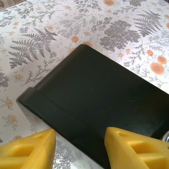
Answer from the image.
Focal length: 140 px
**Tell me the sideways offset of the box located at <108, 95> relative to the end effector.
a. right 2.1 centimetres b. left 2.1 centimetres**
a

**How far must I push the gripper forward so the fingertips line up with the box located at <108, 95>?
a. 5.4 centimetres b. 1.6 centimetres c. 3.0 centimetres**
c

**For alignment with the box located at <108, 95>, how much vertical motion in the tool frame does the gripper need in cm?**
up 1.4 centimetres

